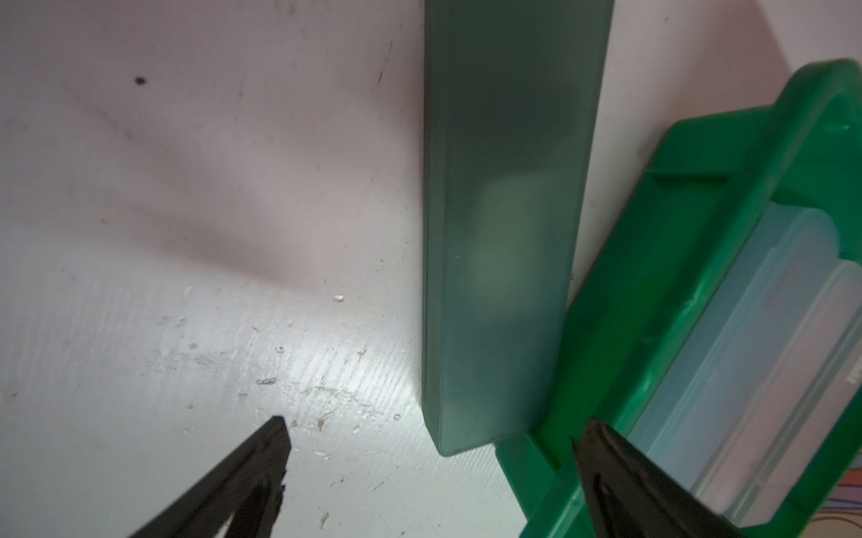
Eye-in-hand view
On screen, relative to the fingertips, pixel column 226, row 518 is lower.
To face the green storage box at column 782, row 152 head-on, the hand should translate 5.3 inches right and 2.8 inches up.
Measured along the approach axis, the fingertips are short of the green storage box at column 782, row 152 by 2.3 inches.
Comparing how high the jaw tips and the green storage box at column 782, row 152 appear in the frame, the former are lower.
